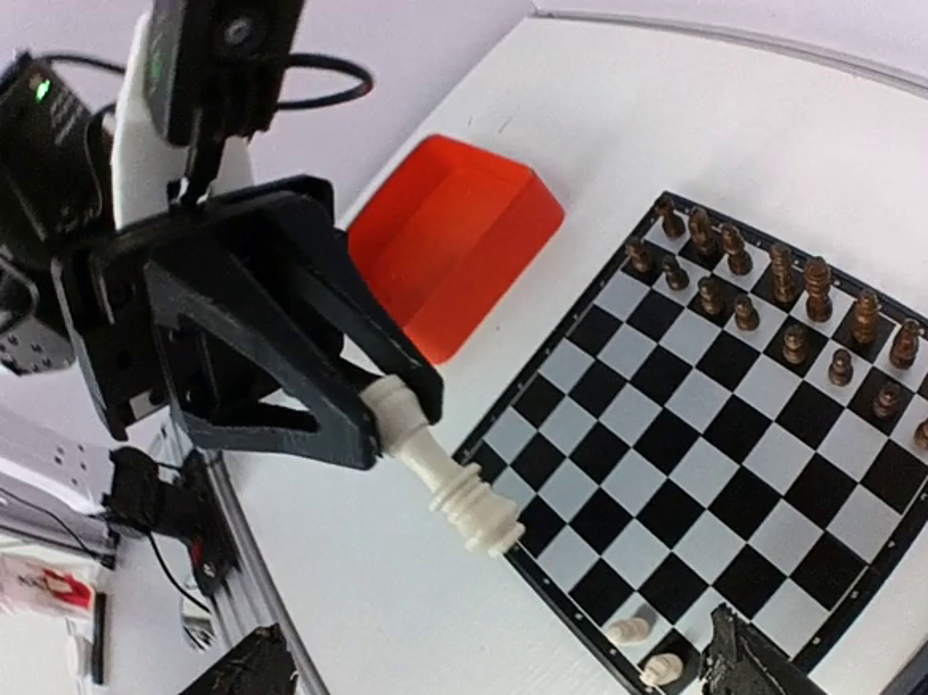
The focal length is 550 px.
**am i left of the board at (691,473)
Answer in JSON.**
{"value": true}

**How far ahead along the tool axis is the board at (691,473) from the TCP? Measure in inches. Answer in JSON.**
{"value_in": 7.5}

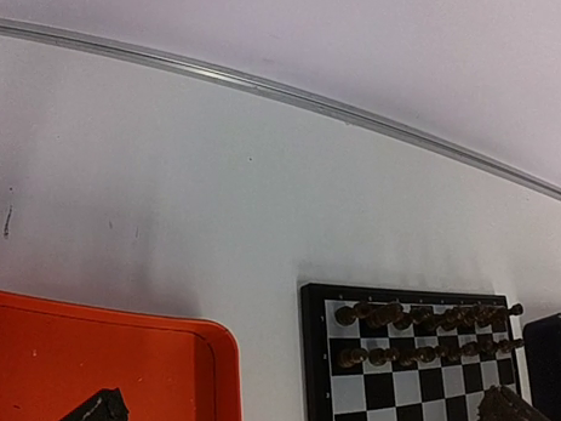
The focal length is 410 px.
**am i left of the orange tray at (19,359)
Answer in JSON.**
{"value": false}

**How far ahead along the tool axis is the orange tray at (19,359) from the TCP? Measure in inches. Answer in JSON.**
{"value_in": 3.6}

